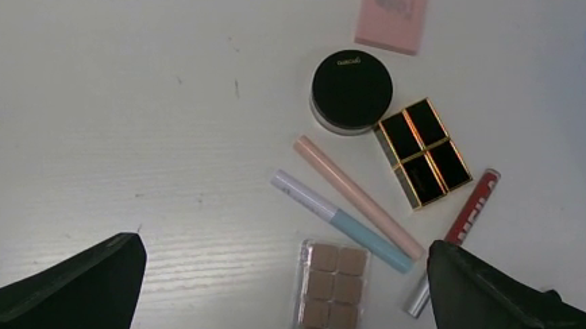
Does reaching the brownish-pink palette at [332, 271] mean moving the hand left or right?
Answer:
right
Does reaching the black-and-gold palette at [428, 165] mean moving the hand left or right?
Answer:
right
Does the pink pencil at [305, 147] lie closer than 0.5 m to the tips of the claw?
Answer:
yes
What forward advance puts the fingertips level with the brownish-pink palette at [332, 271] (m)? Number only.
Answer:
0.121
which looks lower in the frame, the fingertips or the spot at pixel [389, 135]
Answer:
the fingertips
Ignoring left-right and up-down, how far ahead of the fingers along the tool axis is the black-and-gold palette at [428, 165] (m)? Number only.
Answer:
0.190
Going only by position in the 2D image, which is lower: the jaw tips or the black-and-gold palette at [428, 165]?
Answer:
the jaw tips
